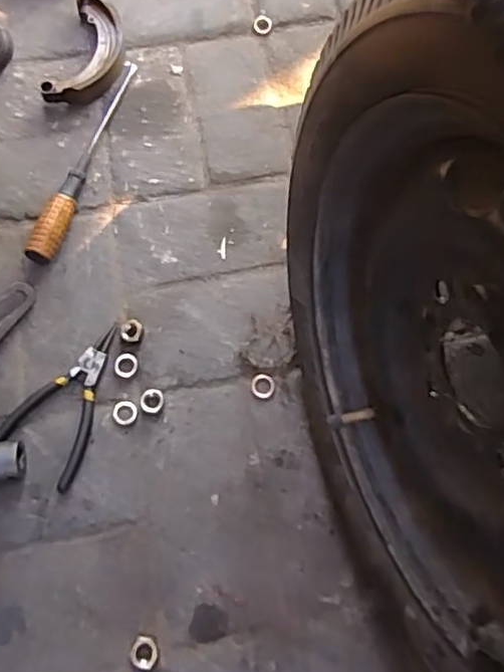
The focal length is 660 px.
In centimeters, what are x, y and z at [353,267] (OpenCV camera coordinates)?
(7.7, -5.3, 49.8)

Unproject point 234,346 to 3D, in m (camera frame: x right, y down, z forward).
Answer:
(-0.017, 0.006, 0.630)

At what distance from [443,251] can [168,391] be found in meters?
0.31

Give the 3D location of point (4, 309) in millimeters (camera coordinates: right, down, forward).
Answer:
(-233, -26, 617)

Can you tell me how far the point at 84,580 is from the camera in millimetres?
583

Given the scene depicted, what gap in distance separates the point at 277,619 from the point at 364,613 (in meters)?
0.07

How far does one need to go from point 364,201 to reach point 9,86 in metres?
0.45

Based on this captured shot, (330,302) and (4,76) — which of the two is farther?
(4,76)

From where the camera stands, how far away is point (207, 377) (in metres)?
0.63

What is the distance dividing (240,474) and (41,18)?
544mm

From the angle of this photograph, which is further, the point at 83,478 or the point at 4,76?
the point at 4,76

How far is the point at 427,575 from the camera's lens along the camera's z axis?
475mm

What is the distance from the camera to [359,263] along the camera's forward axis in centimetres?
48.7

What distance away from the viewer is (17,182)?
0.66 m

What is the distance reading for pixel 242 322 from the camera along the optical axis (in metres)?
0.64

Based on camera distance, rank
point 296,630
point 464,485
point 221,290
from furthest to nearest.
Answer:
point 221,290 → point 296,630 → point 464,485

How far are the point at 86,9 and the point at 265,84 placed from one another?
0.733 ft

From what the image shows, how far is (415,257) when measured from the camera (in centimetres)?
42.4

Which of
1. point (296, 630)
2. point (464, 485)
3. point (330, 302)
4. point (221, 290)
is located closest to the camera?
point (464, 485)

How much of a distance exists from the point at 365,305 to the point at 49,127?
40.6cm

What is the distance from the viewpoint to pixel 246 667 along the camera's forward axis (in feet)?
1.89

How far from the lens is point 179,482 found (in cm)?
60.7

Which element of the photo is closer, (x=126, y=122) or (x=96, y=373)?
(x=96, y=373)
